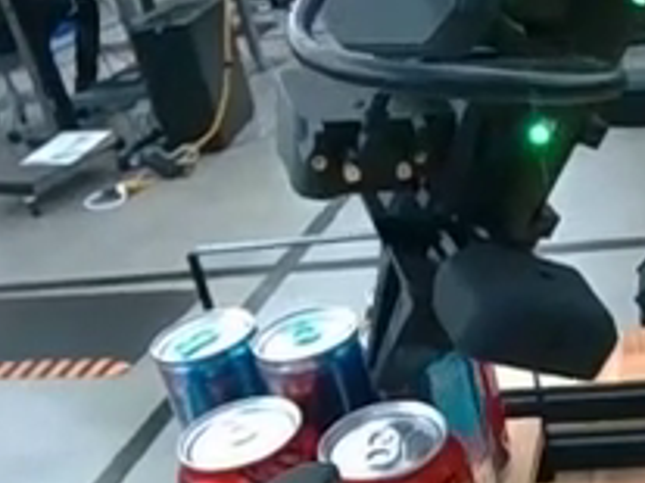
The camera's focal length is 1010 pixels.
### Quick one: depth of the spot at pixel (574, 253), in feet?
9

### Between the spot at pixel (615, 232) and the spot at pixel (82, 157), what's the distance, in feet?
8

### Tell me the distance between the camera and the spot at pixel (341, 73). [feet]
1

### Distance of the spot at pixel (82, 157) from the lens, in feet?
15

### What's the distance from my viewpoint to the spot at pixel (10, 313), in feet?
11

